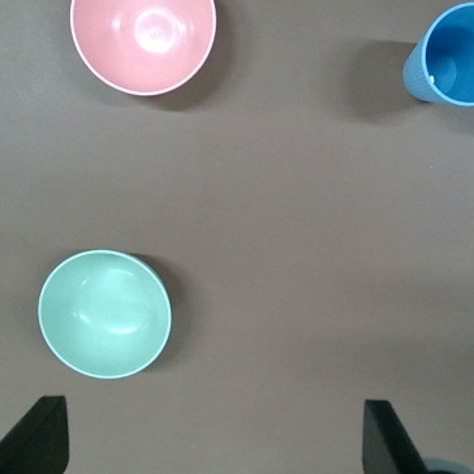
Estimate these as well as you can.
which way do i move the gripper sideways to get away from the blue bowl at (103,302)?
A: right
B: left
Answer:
A
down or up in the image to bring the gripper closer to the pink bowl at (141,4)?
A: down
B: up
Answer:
B
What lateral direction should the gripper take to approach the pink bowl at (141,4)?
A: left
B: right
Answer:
A
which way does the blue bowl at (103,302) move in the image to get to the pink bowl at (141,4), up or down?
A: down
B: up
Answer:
B
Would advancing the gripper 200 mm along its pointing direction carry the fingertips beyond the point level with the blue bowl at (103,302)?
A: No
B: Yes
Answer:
A
